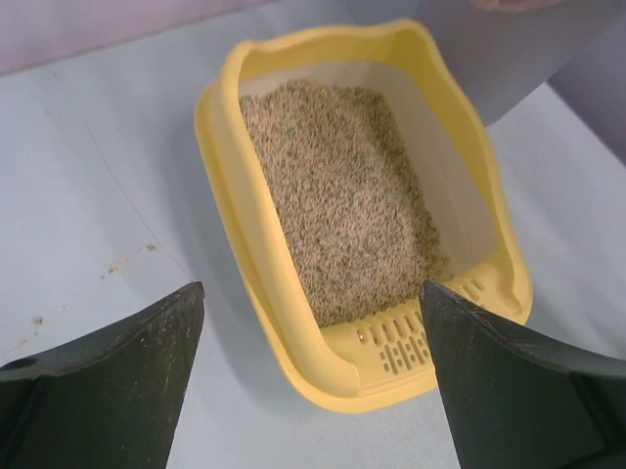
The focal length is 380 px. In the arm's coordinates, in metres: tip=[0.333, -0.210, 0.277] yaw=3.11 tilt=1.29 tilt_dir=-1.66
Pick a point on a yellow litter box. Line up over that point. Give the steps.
Yellow litter box: pixel (364, 365)
Spot straight below the gripper: (258, 357)
Offset right in the image: about 0.080 m
Offset up in the image: about -0.015 m
Image right, in the arm's axes = (cos(yaw), sin(yaw)) = (cos(3.11), sin(3.11)) = (-1.000, 0.032)
Image up, in the arm's axes = (-sin(yaw), cos(yaw)) = (-0.032, -1.000)
Move = offset right * image right + offset up * image up = 0.080 * (-1.000, 0.032) + (-0.015) * (-0.032, -1.000) = (-0.080, 0.018) m
Target = tip + move = (0.333, -0.210) + (-0.080, 0.018) = (0.253, -0.192) m
Length of the move = sqrt((-0.080)^2 + 0.018^2) = 0.082 m
Lined up to begin with (within 0.02 m)? 0.082 >= 0.02, so no
